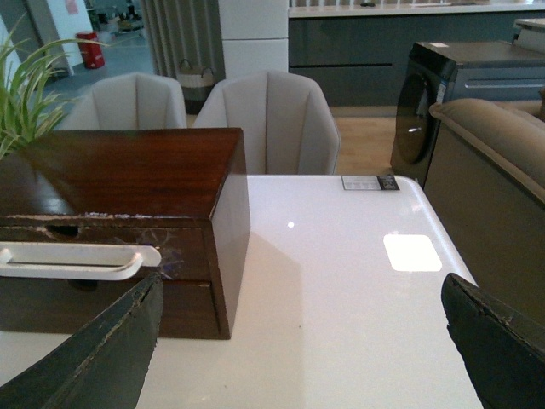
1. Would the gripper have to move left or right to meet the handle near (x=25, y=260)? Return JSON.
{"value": "left"}
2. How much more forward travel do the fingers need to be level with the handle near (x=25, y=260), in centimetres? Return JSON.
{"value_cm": 22.2}
